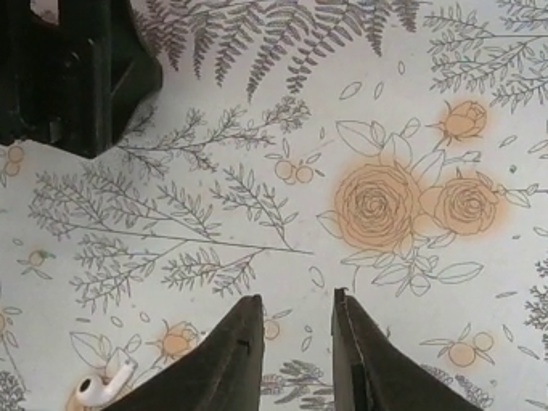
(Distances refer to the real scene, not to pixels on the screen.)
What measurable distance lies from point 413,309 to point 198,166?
127 millimetres

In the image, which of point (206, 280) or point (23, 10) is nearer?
point (23, 10)

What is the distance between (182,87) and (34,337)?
15.1 cm

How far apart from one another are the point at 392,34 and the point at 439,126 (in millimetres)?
50

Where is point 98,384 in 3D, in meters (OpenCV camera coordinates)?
(-0.086, 0.088, 0.310)

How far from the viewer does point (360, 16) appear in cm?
30.9

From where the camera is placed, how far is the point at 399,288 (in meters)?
0.287

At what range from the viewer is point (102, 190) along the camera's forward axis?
0.332 m

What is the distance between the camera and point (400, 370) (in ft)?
0.313

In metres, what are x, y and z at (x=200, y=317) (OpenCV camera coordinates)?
(-0.036, 0.055, 0.310)

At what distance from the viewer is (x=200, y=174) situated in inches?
12.57

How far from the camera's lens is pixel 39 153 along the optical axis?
34.4cm

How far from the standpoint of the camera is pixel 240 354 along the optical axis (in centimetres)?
10.7

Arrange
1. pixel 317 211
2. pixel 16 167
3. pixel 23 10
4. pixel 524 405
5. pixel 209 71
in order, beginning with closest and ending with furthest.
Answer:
pixel 23 10
pixel 524 405
pixel 317 211
pixel 209 71
pixel 16 167

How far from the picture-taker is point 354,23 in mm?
309

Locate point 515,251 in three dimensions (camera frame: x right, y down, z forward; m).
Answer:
(0.108, 0.020, 0.276)

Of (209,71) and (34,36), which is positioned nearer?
(34,36)

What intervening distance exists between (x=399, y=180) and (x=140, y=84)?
13.0 centimetres

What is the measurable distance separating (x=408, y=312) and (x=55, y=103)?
0.175 m

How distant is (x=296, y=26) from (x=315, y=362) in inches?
6.45

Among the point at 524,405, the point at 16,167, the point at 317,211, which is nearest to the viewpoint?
the point at 524,405

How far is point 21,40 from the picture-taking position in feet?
0.752
